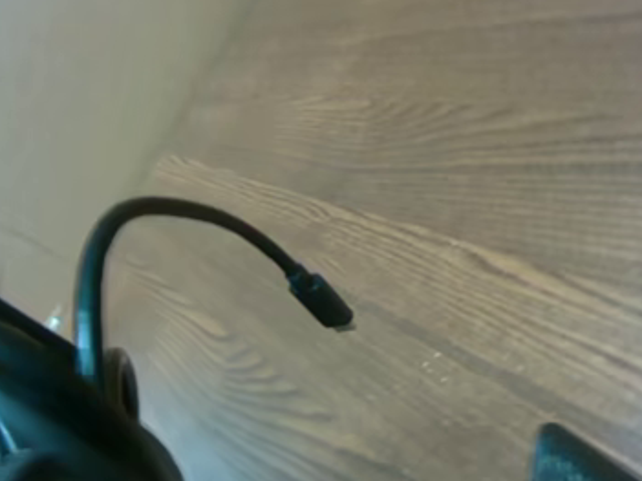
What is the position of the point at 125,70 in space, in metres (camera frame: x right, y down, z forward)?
(-0.306, -0.267, 0.929)

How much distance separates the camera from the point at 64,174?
922 mm

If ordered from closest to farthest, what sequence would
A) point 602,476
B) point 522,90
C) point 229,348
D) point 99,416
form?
1. point 602,476
2. point 99,416
3. point 522,90
4. point 229,348

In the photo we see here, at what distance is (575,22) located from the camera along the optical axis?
0.47 meters

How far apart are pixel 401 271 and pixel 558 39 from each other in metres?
0.23

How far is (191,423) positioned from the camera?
578mm

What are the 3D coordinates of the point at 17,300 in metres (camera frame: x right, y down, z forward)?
(-0.478, 0.095, 0.937)

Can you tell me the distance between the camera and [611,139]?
39.9 centimetres

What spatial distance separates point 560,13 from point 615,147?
0.522 feet

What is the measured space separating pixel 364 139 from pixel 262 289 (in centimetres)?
18.3

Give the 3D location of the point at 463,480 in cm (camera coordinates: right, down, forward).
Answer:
(8.7, 14.5, 36.0)

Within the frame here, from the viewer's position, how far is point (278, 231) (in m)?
0.63

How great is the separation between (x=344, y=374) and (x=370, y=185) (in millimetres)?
183

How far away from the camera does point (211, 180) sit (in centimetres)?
80.0

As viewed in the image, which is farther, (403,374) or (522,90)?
(522,90)

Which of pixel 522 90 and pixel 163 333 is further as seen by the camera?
pixel 163 333

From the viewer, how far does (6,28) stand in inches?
32.67

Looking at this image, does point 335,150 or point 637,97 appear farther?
point 335,150

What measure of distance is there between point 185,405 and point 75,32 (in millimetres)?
596

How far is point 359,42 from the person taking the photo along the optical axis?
2.310 feet

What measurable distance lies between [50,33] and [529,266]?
0.78 m

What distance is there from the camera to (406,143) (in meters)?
0.55

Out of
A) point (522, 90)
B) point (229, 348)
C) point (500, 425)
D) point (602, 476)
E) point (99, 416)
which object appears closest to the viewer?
point (602, 476)
